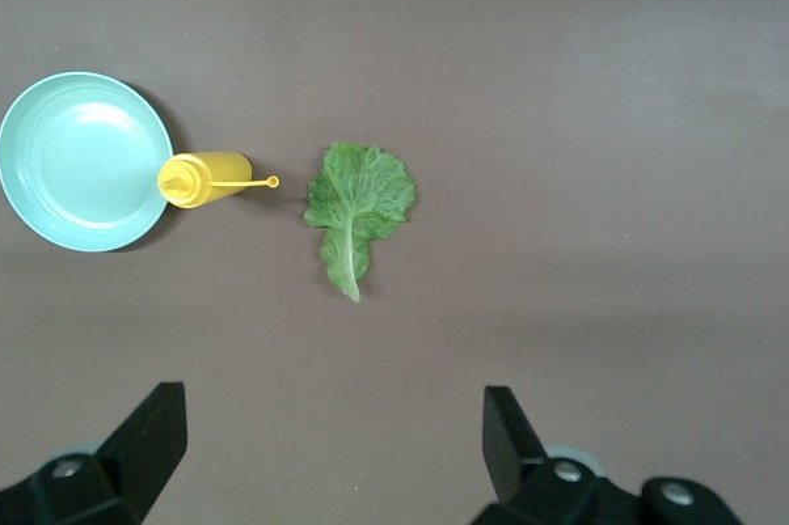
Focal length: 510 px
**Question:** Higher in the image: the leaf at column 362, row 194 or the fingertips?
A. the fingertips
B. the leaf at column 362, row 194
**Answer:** B

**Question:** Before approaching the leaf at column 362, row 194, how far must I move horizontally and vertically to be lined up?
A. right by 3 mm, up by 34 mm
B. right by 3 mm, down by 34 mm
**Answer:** A

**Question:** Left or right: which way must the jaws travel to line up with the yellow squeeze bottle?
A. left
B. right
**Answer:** A

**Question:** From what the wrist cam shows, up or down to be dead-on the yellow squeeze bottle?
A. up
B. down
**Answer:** A

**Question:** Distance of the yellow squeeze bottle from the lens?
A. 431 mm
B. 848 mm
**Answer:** A

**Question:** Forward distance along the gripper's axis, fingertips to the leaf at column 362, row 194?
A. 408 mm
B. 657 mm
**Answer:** A

